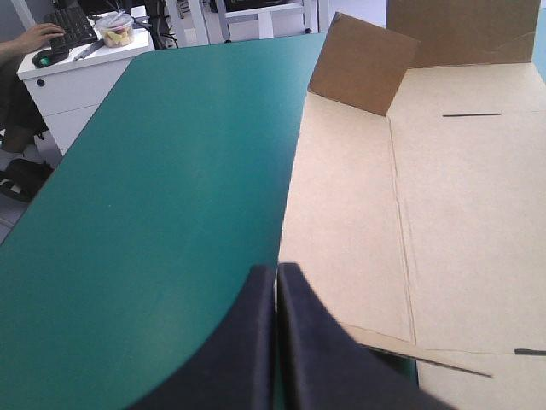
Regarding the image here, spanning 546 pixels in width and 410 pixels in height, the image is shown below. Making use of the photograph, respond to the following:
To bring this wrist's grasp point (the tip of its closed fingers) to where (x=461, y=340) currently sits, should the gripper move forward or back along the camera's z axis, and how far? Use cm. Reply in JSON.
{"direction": "forward", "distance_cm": 15.5}

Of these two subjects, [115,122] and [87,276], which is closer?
[87,276]

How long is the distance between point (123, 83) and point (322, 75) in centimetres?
35.7

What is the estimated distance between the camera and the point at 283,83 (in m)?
0.606

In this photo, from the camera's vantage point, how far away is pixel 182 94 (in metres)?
0.618

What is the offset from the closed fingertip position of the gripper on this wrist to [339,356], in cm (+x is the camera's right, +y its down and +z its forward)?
(1.0, -0.2, -4.8)

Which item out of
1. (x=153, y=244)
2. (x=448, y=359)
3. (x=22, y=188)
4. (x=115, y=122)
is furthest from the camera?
(x=22, y=188)

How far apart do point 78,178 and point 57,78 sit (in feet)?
3.484

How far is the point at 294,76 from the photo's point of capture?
61.9cm

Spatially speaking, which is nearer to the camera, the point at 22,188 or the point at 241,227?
the point at 241,227

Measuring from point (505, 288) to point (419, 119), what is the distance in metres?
0.237

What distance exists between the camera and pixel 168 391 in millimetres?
63

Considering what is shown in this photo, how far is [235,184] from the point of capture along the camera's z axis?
1.427 ft

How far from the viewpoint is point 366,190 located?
0.390 metres

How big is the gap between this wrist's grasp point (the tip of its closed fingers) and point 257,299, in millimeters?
26

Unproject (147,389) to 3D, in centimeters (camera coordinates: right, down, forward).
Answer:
(-8.0, 13.4, 27.8)

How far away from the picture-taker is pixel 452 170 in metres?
0.409

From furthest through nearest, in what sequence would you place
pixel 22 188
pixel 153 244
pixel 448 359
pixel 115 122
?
pixel 22 188 → pixel 115 122 → pixel 153 244 → pixel 448 359

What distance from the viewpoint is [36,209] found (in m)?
0.445

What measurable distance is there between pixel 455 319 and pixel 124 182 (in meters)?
0.347

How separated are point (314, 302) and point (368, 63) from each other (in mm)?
407

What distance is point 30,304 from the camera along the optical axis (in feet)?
1.139

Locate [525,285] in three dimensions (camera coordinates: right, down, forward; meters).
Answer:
(0.181, 0.072, 0.301)

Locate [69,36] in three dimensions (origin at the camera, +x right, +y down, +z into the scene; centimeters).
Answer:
(-67.9, -50.2, 144.7)

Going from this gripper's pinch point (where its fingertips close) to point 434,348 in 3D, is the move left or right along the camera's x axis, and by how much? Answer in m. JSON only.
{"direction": "right", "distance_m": 0.104}

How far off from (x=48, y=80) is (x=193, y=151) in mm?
1120
